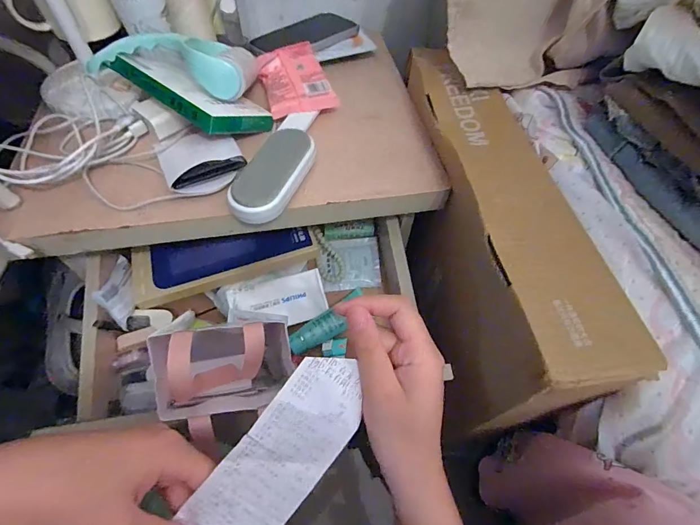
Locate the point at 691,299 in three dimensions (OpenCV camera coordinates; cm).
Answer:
(25.1, 2.7, 27.3)

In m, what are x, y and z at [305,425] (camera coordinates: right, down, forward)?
(-0.028, 0.102, 0.232)

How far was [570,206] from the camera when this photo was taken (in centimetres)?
31.7

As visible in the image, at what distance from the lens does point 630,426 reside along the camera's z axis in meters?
0.268

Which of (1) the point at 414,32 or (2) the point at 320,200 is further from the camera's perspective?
(1) the point at 414,32

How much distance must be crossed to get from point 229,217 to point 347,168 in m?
0.136

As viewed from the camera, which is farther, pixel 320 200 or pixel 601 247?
pixel 320 200

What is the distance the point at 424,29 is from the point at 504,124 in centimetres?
32.9

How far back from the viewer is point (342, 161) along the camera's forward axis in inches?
16.24

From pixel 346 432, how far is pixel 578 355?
16.1 centimetres

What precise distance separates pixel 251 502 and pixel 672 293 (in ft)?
1.077

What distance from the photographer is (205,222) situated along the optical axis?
1.216ft

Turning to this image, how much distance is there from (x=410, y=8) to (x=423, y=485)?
655 millimetres

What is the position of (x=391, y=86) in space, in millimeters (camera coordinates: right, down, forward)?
(56, -235, 495)

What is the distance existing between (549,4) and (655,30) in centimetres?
13.5

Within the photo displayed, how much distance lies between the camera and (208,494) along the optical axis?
22.4cm

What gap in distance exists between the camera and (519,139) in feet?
1.229

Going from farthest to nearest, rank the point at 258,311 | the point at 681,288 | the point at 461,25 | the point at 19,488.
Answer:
the point at 258,311, the point at 461,25, the point at 681,288, the point at 19,488

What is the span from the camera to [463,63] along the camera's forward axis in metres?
0.403

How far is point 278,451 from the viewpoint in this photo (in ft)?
0.754

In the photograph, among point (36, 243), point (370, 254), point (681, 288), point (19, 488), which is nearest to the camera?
point (19, 488)

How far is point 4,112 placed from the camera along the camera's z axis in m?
0.499

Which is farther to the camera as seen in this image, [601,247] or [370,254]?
[370,254]
